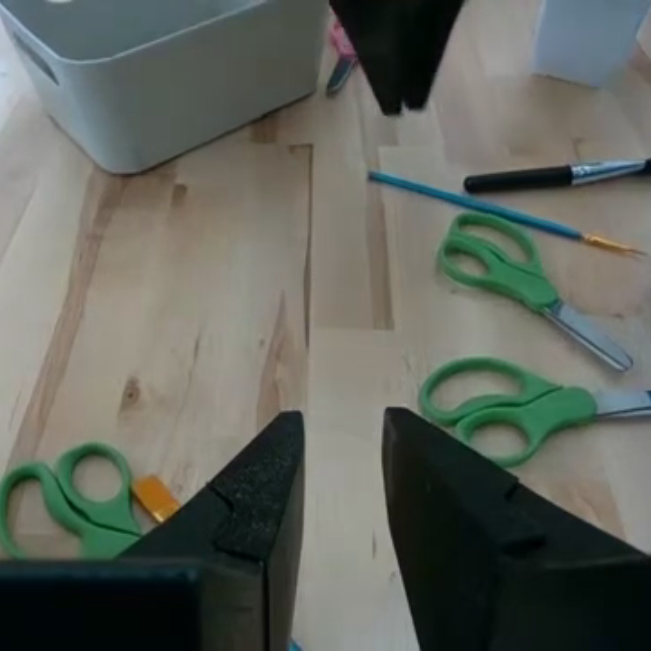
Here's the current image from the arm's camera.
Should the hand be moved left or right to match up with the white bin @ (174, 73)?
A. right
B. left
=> B
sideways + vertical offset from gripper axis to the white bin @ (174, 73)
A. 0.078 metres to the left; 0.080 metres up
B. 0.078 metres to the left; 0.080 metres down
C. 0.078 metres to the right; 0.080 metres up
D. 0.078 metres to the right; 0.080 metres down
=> A
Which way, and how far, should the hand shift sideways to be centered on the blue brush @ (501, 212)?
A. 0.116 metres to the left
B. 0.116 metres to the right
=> B
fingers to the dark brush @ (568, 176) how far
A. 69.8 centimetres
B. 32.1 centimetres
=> B
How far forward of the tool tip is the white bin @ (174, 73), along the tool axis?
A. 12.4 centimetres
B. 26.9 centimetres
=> B
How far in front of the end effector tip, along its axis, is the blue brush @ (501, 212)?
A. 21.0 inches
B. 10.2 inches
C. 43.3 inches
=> B
